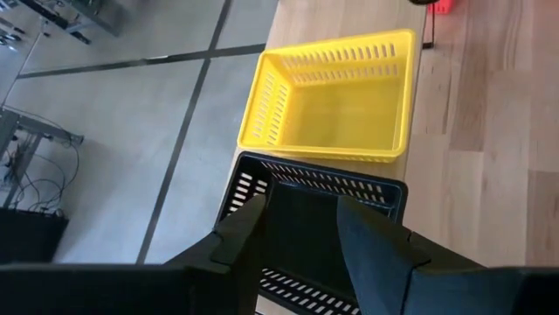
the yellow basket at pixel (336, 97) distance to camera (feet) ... 1.2
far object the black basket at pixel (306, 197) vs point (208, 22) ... point (208, 22)
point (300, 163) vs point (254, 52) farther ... point (254, 52)
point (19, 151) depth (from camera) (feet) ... 7.7
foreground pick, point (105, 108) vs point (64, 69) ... point (105, 108)
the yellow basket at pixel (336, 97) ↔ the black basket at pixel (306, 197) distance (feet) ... 0.5
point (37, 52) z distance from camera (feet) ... 11.8
